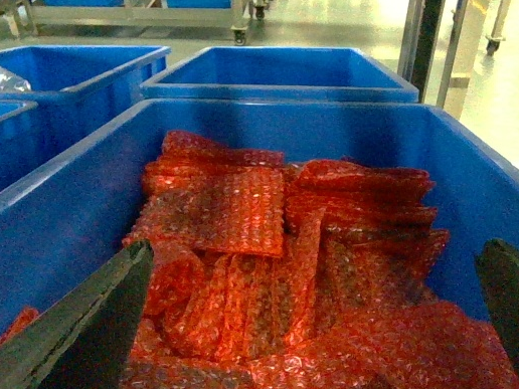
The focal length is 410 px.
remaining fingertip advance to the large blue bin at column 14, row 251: 4 inches
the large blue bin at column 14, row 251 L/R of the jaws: Left
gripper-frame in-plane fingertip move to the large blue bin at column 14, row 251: 7 inches to the left, then 4 inches down
